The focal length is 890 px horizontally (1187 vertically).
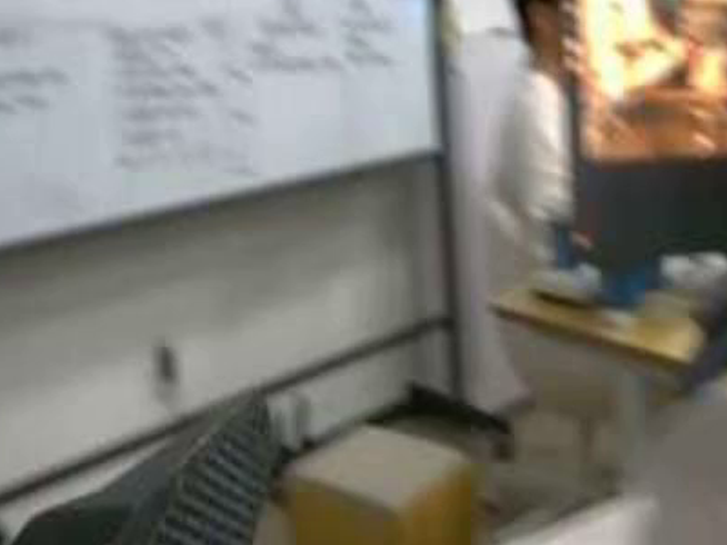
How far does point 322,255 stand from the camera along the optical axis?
310.0 centimetres

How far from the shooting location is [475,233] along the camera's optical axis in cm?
314.3

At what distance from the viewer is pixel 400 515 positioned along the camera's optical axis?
6.433ft

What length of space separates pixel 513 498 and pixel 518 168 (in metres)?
0.856

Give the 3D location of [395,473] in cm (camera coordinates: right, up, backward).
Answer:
(8.4, -35.3, -208.5)

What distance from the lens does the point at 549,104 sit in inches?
85.45

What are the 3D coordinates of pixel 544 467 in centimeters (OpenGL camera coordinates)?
(59.9, -48.4, -284.5)

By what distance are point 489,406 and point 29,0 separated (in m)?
1.778

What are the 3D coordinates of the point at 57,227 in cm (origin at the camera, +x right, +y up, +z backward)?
(-71.8, 7.7, -235.7)

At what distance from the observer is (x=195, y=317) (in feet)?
9.357

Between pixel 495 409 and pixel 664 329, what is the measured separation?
6.150 feet

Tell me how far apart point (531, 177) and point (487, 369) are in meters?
1.100

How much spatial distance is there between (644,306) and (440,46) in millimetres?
1700

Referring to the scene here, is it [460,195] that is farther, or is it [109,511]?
[460,195]

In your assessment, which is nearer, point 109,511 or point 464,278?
point 109,511

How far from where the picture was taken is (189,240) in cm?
280.6

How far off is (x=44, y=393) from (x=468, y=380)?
137.5 cm

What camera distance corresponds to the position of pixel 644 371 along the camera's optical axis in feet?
4.420

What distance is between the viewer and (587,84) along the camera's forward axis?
4.229ft

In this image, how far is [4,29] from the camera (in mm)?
2247
